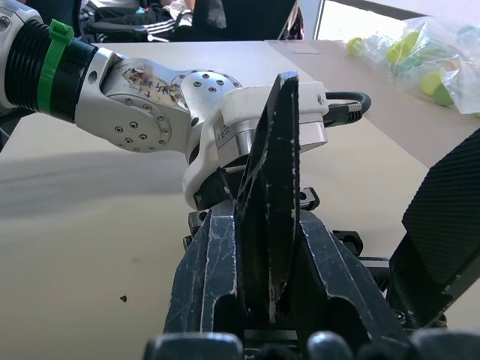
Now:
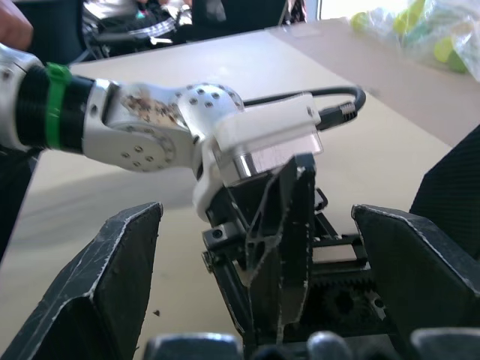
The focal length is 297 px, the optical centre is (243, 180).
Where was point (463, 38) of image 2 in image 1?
[451, 73]
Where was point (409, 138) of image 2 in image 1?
[394, 158]
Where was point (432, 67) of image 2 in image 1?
[419, 98]
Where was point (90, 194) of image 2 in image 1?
[66, 170]
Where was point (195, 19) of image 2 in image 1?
[195, 23]
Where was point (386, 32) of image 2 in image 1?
[379, 59]
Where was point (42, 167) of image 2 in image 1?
[17, 137]
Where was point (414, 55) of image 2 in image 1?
[403, 84]
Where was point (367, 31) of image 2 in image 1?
[361, 56]
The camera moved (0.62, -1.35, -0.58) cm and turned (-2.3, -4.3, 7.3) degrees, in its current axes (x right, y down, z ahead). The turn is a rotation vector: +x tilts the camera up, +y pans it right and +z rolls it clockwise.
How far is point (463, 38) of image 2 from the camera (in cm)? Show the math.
Same point in image 1: (451, 73)
Lens distortion: small
With the camera's turn undone = (451, 73) rotated by (2.3, 4.3, -7.3) degrees = (473, 24)
Disparity in y = 24 - 38 = -14 px
Pixels from centre = 24 - 180 = -156 px
Depth = (focal length * move down - pixels from centre * move ahead) / disparity = (297 * (-1.35) - (-156) * (-0.58)) / (-14) = (-400.95 - 90.48) / (-14) = -491.43 / (-14) = 35.1 cm
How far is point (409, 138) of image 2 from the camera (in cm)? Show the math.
Same point in image 1: (394, 158)
Lens distortion: small
With the camera's turn undone = (394, 158) rotated by (2.3, 4.3, -7.3) degrees = (419, 123)
Disparity in y = 123 - 138 = -15 px
Pixels from centre = 123 - 180 = -57 px
Depth = (focal length * move down - pixels from centre * move ahead) / disparity = (297 * (-1.35) - (-57) * (-0.58)) / (-15) = (-400.95 - 33.06) / (-15) = -434.01 / (-15) = 28.9 cm
